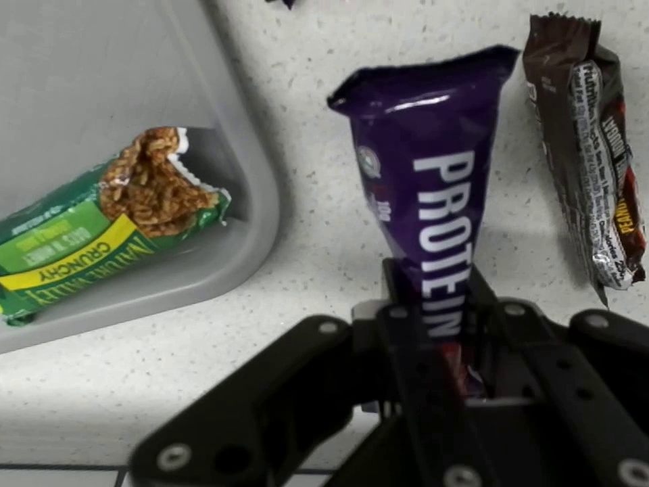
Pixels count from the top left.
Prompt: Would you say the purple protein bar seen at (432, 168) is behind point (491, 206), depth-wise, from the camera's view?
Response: No.

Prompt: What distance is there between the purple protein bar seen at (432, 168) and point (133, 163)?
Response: Roughly 121 millimetres.

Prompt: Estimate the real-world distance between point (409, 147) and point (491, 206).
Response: Roughly 131 millimetres.

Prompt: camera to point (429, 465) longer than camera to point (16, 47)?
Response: No.

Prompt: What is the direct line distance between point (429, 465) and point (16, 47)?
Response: Roughly 193 millimetres.

